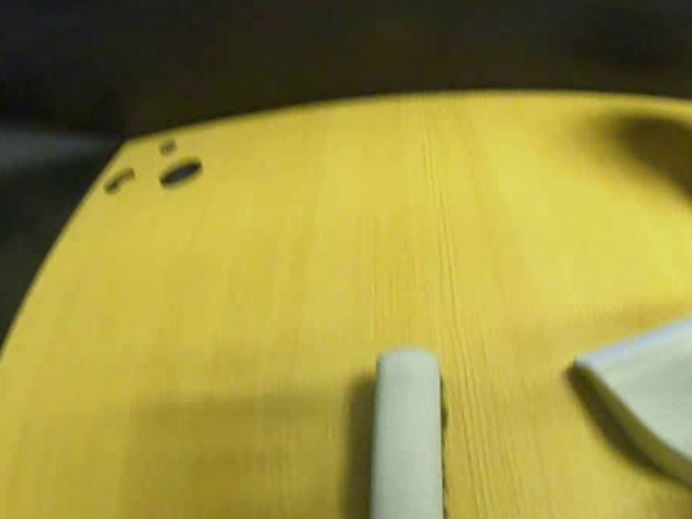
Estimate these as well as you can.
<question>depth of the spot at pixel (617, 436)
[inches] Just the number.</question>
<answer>9.0</answer>
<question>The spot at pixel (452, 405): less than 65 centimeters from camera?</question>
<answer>Yep.</answer>
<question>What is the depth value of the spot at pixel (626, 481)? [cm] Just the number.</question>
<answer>20.7</answer>
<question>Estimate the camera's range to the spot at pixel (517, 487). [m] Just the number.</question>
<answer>0.220</answer>
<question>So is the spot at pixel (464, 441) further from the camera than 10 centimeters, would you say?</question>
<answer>Yep.</answer>
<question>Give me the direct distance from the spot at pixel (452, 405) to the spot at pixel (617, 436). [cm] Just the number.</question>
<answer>9.9</answer>
